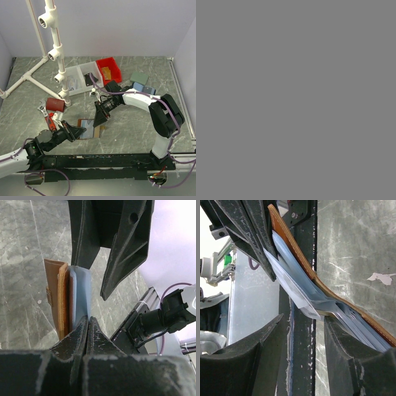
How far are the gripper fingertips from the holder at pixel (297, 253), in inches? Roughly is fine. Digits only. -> 2
